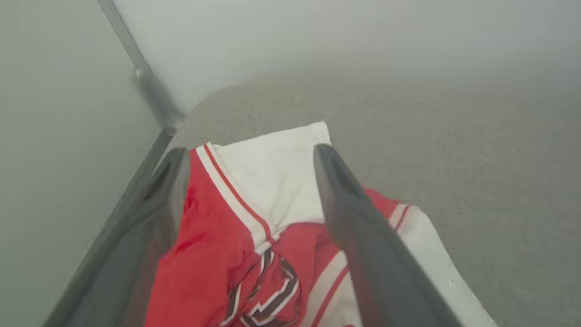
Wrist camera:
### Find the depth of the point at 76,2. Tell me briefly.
Maybe 0.458 m.

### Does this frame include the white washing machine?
No

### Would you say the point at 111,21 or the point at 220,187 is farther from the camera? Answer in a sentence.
The point at 111,21 sits farther back.

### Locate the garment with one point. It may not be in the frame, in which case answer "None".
250,269

